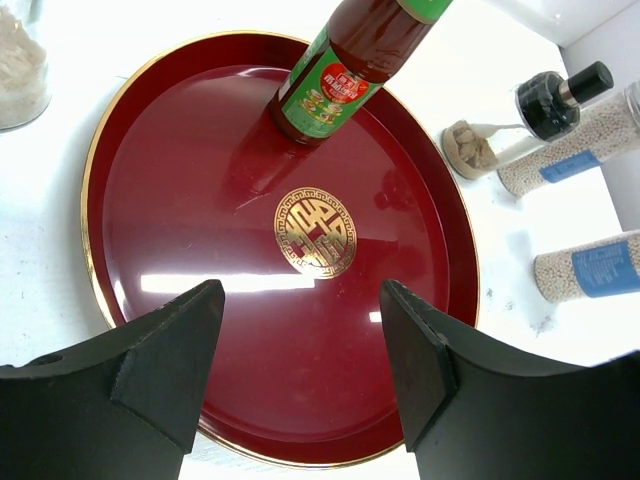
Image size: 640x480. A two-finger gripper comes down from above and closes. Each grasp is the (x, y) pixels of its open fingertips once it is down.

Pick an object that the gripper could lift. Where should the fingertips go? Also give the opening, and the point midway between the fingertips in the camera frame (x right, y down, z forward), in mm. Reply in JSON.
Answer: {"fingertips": [[115, 79], [162, 111]], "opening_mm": 32, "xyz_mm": [-107, -92, 238]}

